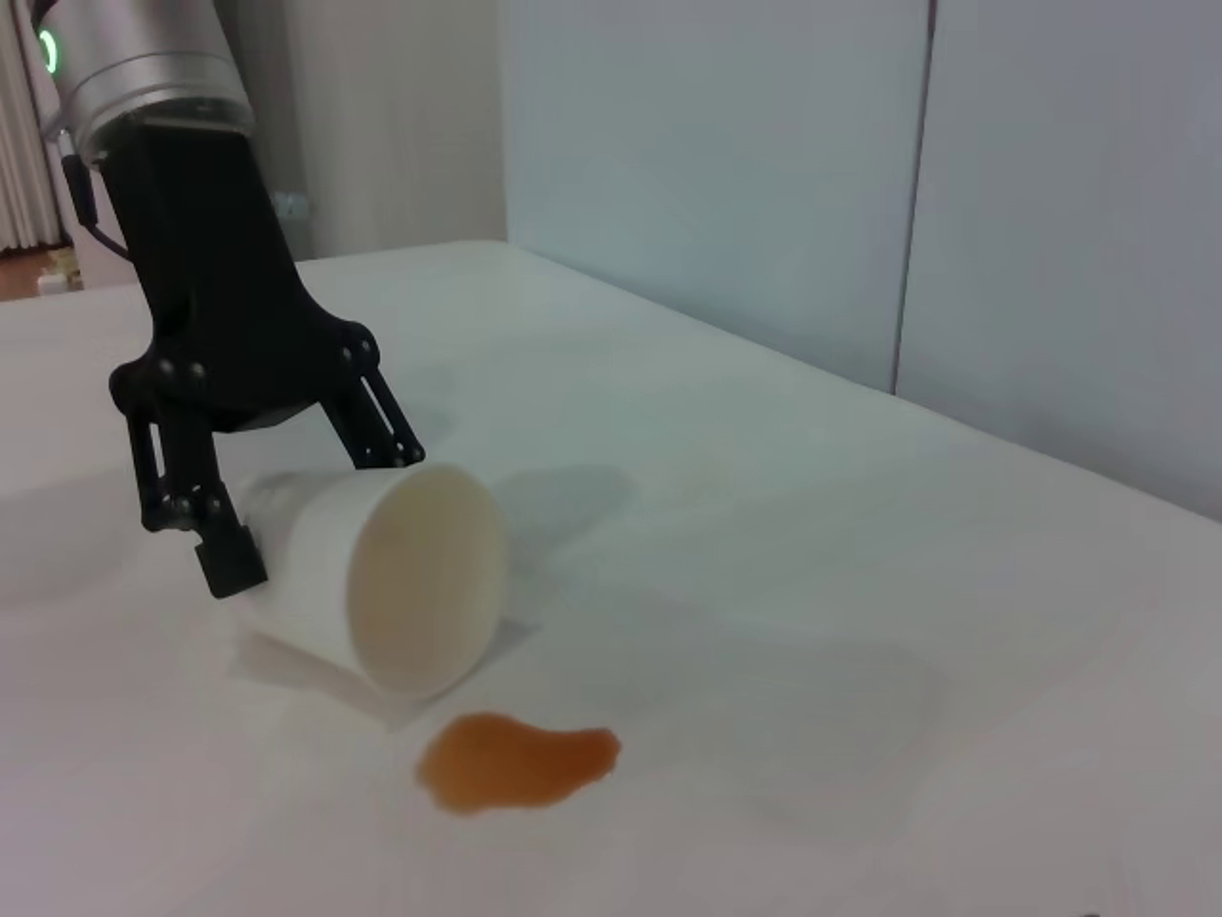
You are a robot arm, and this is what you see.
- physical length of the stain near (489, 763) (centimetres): 5.7
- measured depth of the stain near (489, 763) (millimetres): 341
